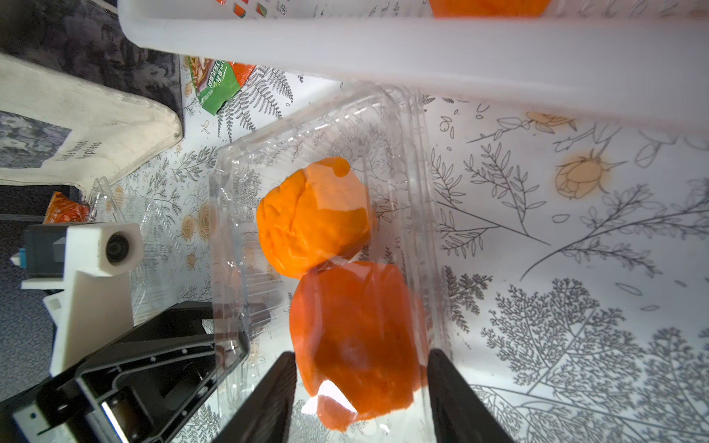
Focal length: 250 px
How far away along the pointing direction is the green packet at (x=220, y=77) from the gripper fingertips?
9.3 inches

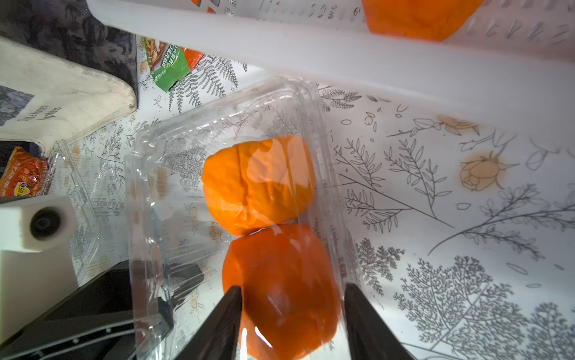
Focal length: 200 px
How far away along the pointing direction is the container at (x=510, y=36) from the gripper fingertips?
3.0 inches

